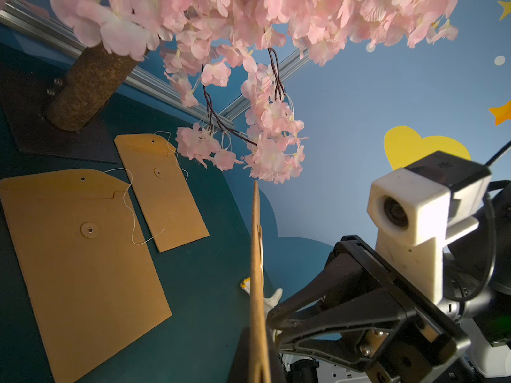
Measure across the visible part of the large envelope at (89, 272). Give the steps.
Actual size ≈ 24.2 cm
Edges: (59, 171), (114, 353)
Size in the image = √((114 − 59)² + (353 − 171)²) = 190 px
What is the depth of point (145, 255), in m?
0.384
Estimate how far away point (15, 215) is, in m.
0.256
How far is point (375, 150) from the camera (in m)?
0.657
